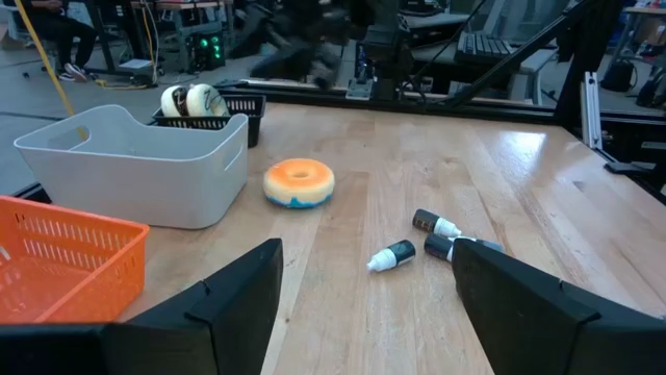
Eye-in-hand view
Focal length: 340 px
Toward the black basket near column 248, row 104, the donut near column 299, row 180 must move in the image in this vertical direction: up.
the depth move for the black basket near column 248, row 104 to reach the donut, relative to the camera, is closer
